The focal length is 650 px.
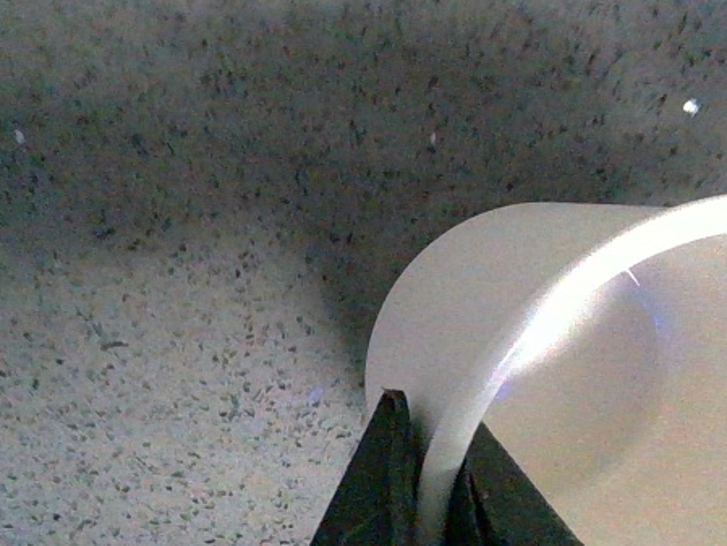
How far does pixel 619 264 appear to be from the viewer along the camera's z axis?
0.076m

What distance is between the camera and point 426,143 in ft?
0.576

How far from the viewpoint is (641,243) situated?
0.076m

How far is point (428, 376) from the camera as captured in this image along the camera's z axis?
0.095 meters

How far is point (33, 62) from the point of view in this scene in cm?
16.9

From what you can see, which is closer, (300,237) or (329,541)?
(329,541)

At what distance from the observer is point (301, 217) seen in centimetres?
17.6

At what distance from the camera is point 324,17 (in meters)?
0.172

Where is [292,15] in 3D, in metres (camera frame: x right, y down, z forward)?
(-0.019, -0.068, 0.172)

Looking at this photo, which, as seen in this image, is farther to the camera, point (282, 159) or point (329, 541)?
point (282, 159)

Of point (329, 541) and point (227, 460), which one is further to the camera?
point (227, 460)

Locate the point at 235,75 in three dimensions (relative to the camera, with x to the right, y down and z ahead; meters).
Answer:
(-0.034, -0.053, 0.172)

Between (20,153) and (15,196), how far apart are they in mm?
12

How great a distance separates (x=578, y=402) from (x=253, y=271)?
97 millimetres

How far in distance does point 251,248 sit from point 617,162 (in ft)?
0.343

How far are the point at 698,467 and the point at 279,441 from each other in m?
0.108

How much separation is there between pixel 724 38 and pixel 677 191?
0.044m

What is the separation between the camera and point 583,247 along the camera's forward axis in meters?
0.078

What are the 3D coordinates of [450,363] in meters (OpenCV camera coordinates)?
(0.012, 0.012, 0.086)

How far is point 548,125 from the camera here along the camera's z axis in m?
0.178

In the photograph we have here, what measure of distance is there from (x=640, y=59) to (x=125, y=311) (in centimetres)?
15.7
